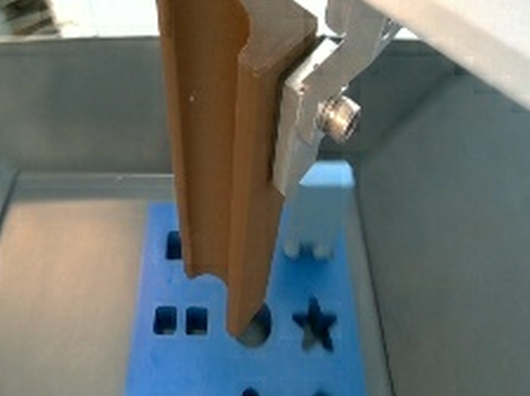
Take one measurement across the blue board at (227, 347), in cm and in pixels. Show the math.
Physical span ≈ 22.4 cm
Edges: (133, 347), (359, 347)
Span in the image = 359 - 133 = 226 px
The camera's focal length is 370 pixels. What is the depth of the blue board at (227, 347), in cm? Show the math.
Distance from the camera = focal length · physical span / span in the image = 370 · 22.4 / 226 = 36.7 cm
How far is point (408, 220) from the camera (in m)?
0.428
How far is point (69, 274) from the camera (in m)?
0.461
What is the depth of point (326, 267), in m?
0.402
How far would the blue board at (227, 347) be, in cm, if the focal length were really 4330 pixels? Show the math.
Distance from the camera = focal length · physical span / span in the image = 4330 · 22.4 / 226 = 429.2 cm
